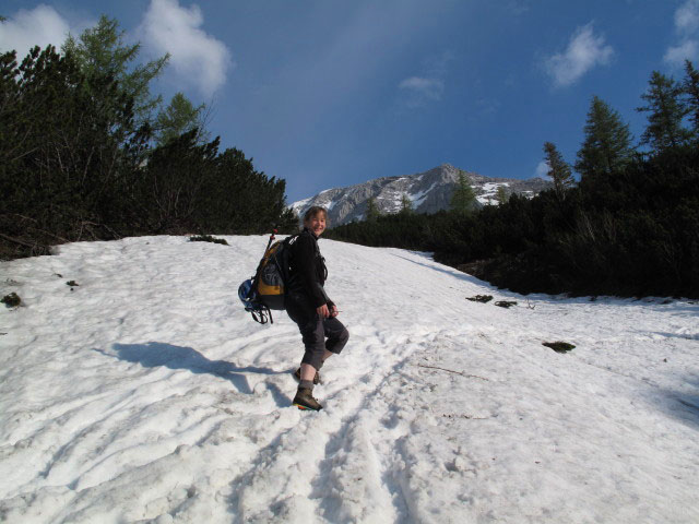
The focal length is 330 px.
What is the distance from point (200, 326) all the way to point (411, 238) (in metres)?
16.5

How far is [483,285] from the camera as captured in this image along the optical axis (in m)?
10.6

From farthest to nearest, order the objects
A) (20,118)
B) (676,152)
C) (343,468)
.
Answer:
1. (676,152)
2. (20,118)
3. (343,468)

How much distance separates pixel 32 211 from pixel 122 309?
3.41 meters

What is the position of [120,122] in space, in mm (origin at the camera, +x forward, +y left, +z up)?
(9102, 6278, 3821)

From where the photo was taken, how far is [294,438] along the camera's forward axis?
85.9 inches

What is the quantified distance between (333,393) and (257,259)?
566cm

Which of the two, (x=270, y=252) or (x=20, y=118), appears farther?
(x=20, y=118)

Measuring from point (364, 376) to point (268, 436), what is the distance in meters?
1.26

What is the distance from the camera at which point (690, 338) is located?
4684 mm

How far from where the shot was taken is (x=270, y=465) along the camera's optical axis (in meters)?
1.91

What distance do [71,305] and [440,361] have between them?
4954mm

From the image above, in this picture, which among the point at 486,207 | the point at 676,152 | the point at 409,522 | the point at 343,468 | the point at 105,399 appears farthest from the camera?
the point at 486,207

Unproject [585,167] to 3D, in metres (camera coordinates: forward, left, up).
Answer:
(32.19, -22.94, 9.17)

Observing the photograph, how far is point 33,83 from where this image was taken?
6.25 metres

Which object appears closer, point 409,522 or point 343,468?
point 409,522

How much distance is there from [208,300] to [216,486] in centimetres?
386

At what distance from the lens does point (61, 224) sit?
6863mm

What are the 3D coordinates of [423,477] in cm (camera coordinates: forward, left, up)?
(179, -40, -117)

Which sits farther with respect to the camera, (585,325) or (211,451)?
(585,325)

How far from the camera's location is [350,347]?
393cm

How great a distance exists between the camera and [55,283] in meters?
5.10

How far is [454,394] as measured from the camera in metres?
2.80
